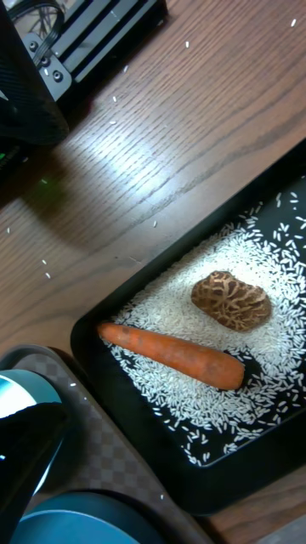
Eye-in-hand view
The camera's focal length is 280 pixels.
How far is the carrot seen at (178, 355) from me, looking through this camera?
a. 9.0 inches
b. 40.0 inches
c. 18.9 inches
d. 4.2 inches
a.
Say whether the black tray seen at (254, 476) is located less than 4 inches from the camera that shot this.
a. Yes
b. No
b.
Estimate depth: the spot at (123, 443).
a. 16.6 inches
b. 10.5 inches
b.
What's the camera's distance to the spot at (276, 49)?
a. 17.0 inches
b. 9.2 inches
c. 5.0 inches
b.
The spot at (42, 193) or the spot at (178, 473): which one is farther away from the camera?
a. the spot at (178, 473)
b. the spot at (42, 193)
b.
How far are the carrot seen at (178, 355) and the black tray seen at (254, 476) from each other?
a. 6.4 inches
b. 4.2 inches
b.
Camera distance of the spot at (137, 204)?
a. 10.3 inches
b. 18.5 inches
a.
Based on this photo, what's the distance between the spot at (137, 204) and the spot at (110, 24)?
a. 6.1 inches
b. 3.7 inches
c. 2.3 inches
a.
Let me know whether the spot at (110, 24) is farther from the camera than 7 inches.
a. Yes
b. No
a.
